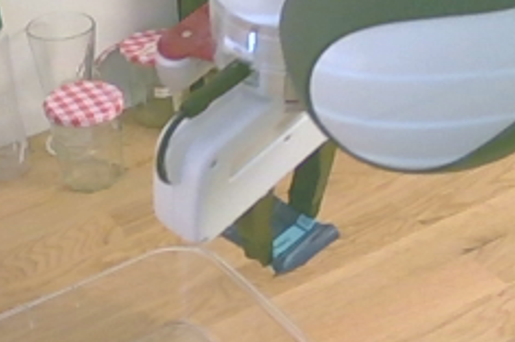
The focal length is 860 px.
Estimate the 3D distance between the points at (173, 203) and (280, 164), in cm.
7.4
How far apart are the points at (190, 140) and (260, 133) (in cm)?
4.9
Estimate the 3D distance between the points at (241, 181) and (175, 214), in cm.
4.1
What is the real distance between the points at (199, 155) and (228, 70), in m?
0.048
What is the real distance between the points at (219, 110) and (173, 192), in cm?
5.3
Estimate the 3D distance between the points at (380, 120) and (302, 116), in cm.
18.9
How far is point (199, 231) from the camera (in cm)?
48.1
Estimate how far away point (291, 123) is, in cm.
49.3
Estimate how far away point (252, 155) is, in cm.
48.0
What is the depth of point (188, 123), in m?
0.436
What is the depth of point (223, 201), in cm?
48.0
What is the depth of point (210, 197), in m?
0.466
